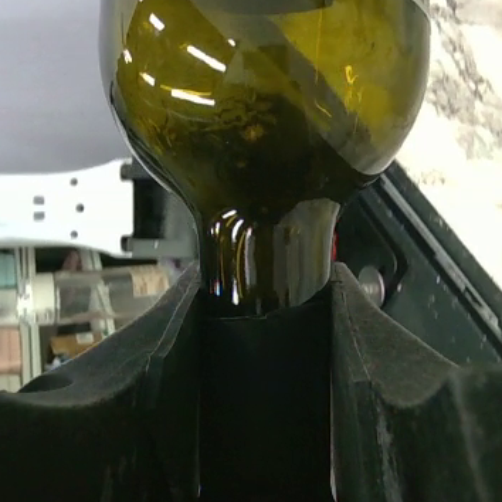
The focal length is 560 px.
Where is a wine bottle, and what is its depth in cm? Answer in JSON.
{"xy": [267, 21], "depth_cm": 9.2}
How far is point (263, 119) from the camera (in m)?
0.096
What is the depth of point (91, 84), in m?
0.609
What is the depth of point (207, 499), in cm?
10.5
